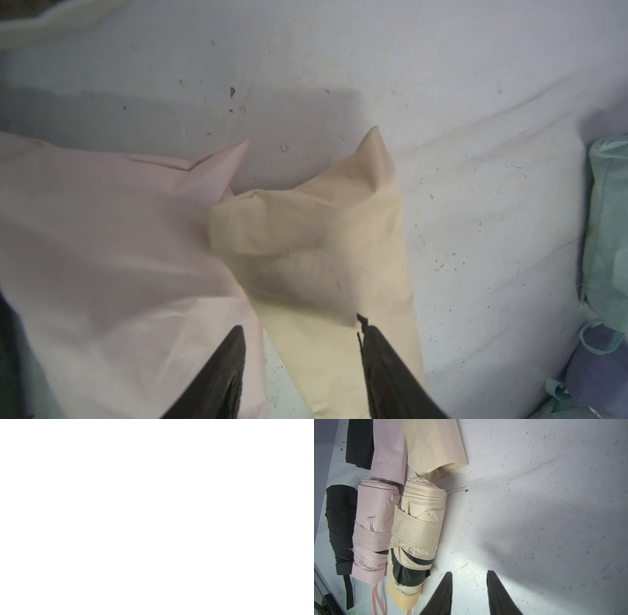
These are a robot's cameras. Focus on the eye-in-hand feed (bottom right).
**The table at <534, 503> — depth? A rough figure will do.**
approx. 11 centimetres

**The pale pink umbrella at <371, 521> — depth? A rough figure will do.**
approx. 16 centimetres

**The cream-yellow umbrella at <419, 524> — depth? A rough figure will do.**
approx. 12 centimetres

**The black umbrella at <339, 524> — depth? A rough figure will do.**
approx. 21 centimetres

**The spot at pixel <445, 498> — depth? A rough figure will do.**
approx. 13 centimetres

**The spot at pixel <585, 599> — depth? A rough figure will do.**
approx. 10 centimetres

